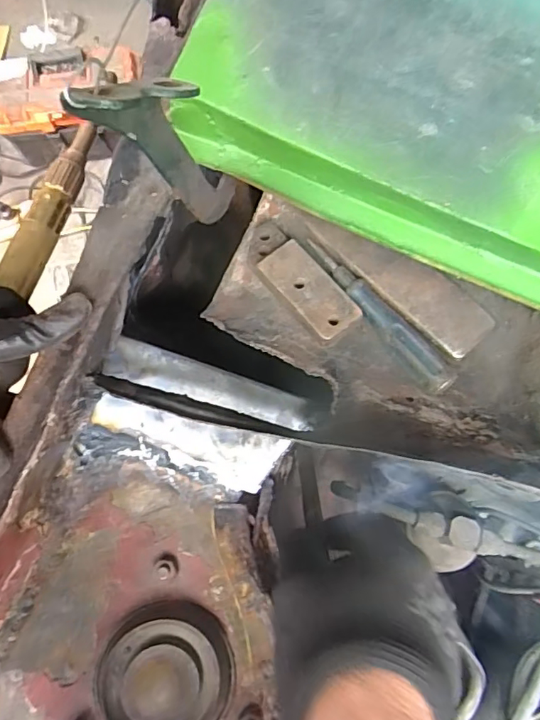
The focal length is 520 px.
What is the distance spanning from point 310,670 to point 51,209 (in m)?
0.34

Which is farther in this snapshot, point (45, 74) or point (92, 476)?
point (45, 74)

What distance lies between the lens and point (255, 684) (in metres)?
0.30

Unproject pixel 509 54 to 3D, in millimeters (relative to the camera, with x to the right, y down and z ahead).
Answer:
(130, -166, 281)

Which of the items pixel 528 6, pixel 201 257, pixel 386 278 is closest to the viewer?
pixel 528 6

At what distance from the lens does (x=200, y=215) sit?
0.34m

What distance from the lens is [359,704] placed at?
20.8cm

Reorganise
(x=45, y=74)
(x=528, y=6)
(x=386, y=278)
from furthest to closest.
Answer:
(x=45, y=74)
(x=386, y=278)
(x=528, y=6)

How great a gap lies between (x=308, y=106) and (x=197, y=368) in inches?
7.42

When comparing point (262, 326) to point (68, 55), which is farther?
point (68, 55)

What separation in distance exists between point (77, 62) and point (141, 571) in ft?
4.63

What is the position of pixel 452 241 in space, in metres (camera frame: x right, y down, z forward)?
(0.103, -0.067, 0.293)

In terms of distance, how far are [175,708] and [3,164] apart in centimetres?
158.5

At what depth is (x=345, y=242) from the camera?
418mm

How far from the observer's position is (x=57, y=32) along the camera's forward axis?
1.61m

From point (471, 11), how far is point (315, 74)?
3.58 inches

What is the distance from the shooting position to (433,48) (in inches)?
11.48

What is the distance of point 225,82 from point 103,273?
0.14 m

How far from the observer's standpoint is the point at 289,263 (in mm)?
410

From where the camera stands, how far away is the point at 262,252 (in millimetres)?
426

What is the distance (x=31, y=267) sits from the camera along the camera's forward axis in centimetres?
37.1

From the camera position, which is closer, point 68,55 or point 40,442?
point 40,442

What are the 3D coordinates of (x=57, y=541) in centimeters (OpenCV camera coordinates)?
(-13.5, 11.5, 32.9)
